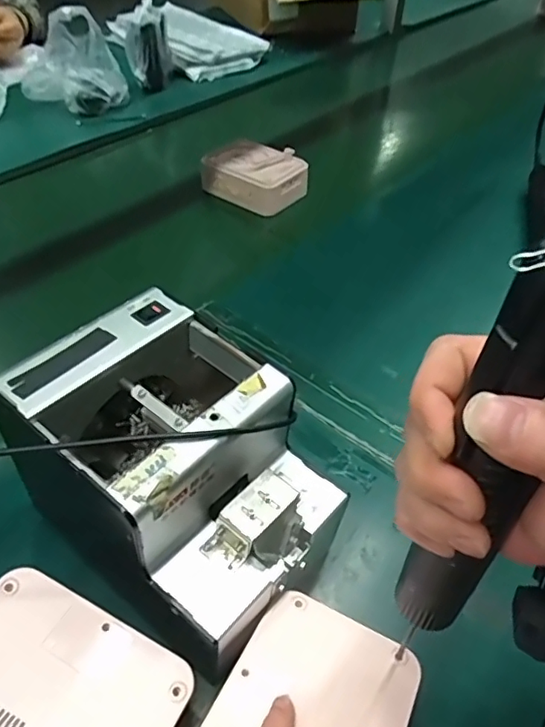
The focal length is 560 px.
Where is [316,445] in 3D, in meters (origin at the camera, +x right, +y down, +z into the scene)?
(0.038, 0.072, 0.482)

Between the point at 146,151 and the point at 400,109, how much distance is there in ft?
1.733

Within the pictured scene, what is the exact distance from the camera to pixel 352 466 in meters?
0.466

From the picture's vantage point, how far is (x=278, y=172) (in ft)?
2.511

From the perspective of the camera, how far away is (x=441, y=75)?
1.165 meters

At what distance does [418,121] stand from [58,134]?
26.99 inches

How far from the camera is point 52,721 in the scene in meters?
0.278

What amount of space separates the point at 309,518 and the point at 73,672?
0.505 feet

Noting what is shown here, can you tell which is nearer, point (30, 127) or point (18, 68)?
point (30, 127)

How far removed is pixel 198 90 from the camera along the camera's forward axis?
109.0cm

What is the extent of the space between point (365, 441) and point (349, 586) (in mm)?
134

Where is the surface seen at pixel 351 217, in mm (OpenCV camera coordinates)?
(156, -283, 1112)

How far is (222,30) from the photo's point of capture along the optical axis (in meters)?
1.222

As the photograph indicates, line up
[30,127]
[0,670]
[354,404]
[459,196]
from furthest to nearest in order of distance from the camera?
[459,196], [30,127], [354,404], [0,670]

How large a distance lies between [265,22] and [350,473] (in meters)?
1.183

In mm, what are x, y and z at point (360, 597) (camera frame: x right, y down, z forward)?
(63, 166, 386)

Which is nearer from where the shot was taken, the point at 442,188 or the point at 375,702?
the point at 375,702

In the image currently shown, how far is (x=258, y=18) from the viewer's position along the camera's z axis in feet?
4.292

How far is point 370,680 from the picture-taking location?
308 millimetres

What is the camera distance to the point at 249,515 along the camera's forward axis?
1.039 ft

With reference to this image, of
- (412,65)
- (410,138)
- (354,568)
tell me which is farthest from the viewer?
(412,65)

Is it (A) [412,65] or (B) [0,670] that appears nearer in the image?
(B) [0,670]

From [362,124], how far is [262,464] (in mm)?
1004
